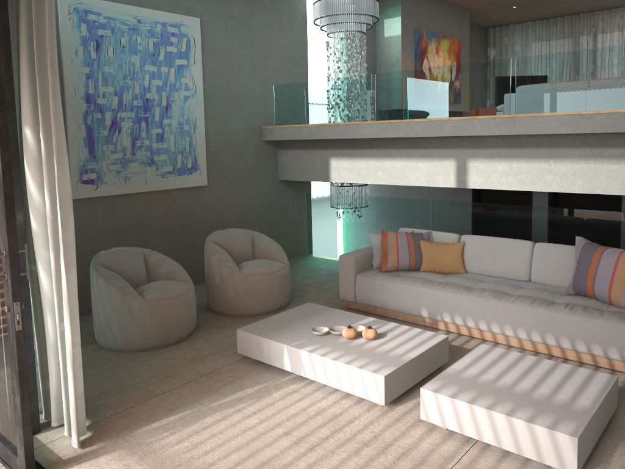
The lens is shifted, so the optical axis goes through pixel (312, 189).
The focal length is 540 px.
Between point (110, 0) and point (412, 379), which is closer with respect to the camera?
point (412, 379)

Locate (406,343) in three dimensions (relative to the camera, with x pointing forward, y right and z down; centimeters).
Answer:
(403, 70, 115)

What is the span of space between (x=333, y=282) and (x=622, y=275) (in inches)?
131

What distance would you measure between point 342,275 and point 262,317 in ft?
3.05

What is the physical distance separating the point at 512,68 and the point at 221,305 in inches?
390

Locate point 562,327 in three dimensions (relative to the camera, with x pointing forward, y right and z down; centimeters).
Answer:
(420, 195, 108)

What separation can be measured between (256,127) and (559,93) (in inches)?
153

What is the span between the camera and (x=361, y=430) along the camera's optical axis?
3315 millimetres

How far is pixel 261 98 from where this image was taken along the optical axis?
7.47 meters

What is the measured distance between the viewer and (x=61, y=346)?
128 inches

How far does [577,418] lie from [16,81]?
386 centimetres

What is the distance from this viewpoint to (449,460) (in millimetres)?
2983

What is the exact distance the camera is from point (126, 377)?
4149 mm

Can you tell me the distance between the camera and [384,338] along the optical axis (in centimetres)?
414

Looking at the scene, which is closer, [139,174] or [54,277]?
[54,277]

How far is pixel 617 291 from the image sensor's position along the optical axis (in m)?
4.22

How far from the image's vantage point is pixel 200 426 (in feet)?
11.2

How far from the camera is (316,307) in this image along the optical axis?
16.2ft

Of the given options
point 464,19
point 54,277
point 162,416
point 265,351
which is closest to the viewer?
point 54,277

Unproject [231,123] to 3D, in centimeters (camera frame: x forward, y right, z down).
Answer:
(708, -106, -86)

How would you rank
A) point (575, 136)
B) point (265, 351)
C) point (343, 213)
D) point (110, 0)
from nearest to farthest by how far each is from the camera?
point (265, 351) < point (575, 136) < point (110, 0) < point (343, 213)

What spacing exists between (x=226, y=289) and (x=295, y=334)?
1.41 meters

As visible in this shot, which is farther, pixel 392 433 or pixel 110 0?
pixel 110 0
